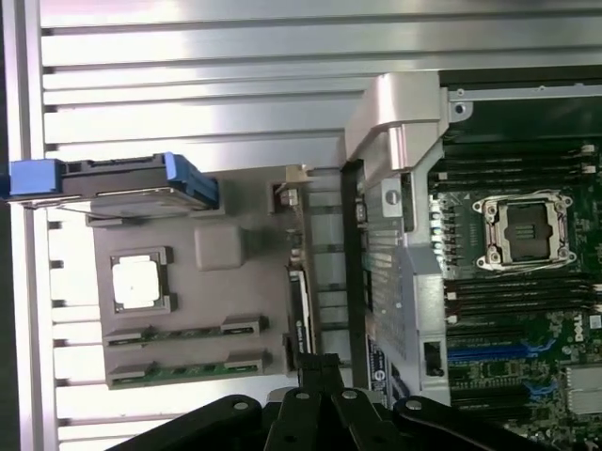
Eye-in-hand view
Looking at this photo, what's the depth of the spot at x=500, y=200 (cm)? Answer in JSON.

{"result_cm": 36.7}

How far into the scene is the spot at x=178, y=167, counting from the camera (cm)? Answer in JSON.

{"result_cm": 21.6}

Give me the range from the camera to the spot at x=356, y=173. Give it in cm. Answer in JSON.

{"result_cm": 35.7}

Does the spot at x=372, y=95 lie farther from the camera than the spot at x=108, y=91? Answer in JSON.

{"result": false}

